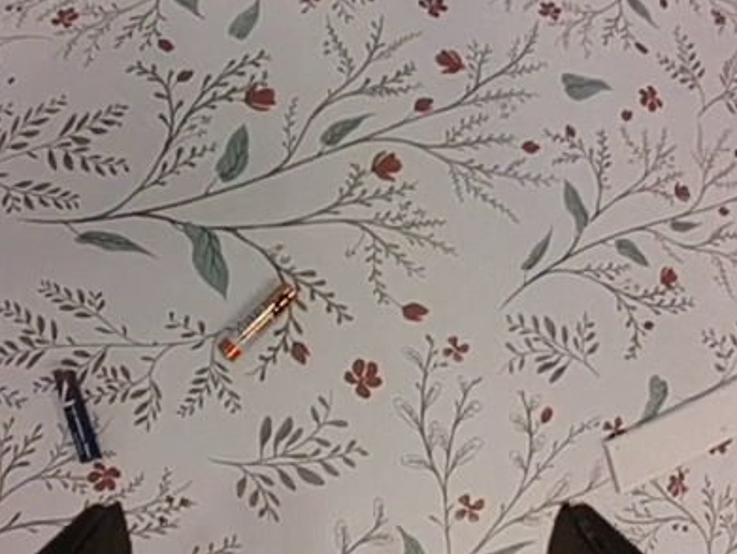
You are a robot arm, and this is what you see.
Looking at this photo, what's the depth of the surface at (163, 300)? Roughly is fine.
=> It's 29 cm away.
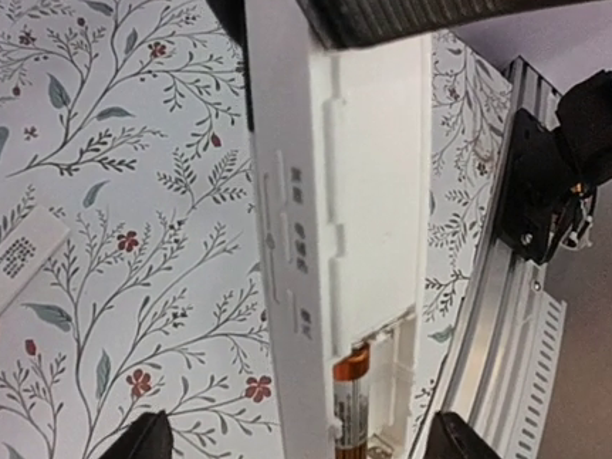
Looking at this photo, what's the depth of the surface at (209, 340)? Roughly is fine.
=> It's 29 cm away.
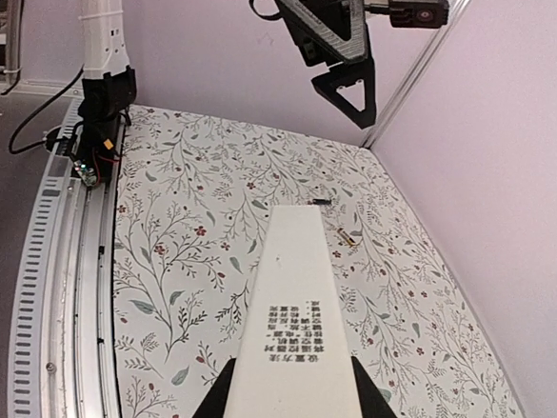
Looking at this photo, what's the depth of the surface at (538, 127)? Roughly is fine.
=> It's 53 cm away.
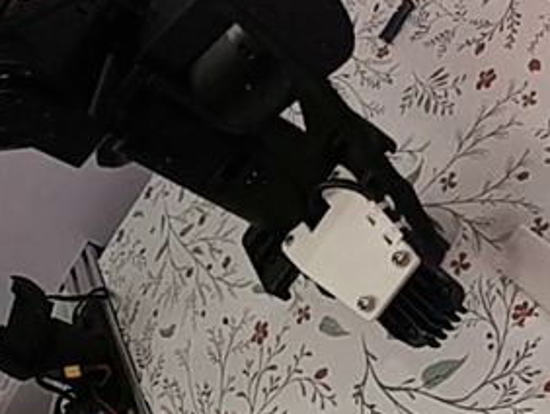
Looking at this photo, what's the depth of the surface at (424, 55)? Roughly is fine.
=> It's 50 cm away.
